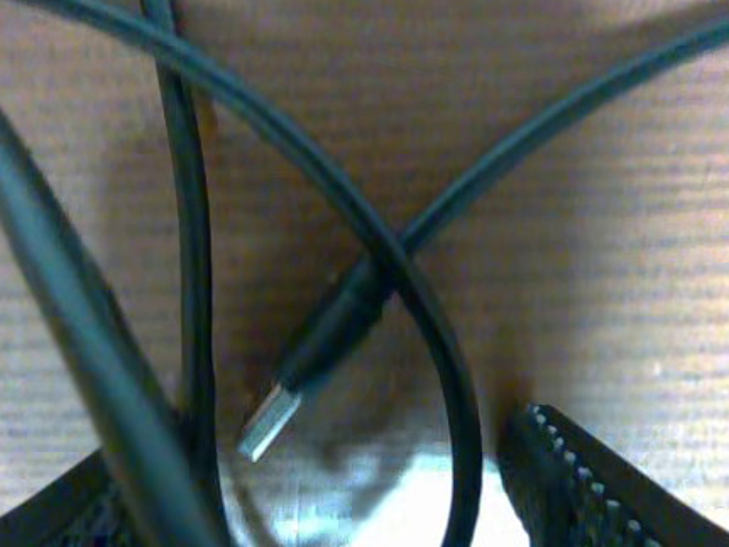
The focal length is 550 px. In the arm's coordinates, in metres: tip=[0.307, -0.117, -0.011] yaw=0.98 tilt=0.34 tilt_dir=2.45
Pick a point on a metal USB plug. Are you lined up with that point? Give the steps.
Metal USB plug: pixel (276, 420)
Going straight down, the gripper lands at: (350, 428)
Offset right in the image: about -0.013 m
Offset up in the image: about 0.001 m
Image right, in the arm's axes = (cos(yaw), sin(yaw)) = (cos(0.98), sin(0.98)) = (0.557, 0.830)
Image up, in the arm's axes = (-sin(yaw), cos(yaw)) = (-0.830, 0.557)
Move = offset right * image right + offset up * image up = -0.013 * (0.557, 0.830) + 0.001 * (-0.830, 0.557) = (-0.008, -0.010) m
New position = tip + move = (0.307, -0.117) + (-0.008, -0.010) = (0.299, -0.127) m
Length of the move = sqrt((-0.008)^2 + (-0.010)^2) = 0.013 m
Lined up (within 0.02 m)? 0.013 < 0.02, so yes
